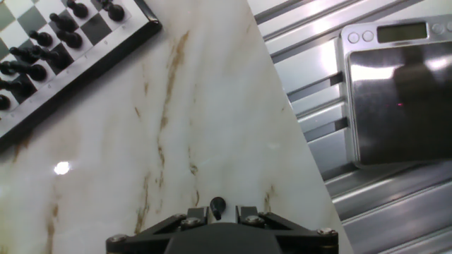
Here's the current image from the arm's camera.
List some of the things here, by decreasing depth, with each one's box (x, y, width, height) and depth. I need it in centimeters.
1. black chess piece: [0, 79, 33, 18]; 29.9 cm
2. black chess piece: [0, 95, 11, 15]; 29.9 cm
3. black chess piece: [31, 46, 36, 22]; 29.6 cm
4. black chess piece: [0, 61, 16, 14]; 29.5 cm
5. black chess piece: [9, 47, 29, 17]; 29.5 cm
6. chess board: [0, 0, 162, 152]; 29.5 cm
7. black chess piece: [11, 61, 36, 20]; 29.4 cm
8. black chess piece: [49, 13, 28, 19]; 29.4 cm
9. black chess piece: [29, 30, 24, 17]; 29.3 cm
10. black chess piece: [56, 30, 27, 19]; 29.1 cm
11. silver digital scale: [339, 15, 113, 152]; 27.7 cm

